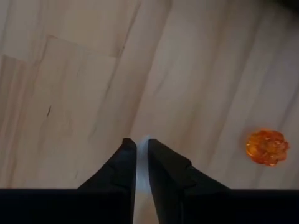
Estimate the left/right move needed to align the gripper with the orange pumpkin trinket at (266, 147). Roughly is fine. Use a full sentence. The horizontal offset in the image from the tool tip to the orange pumpkin trinket at (266, 147) is 8 cm right.
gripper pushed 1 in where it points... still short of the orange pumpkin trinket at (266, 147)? no
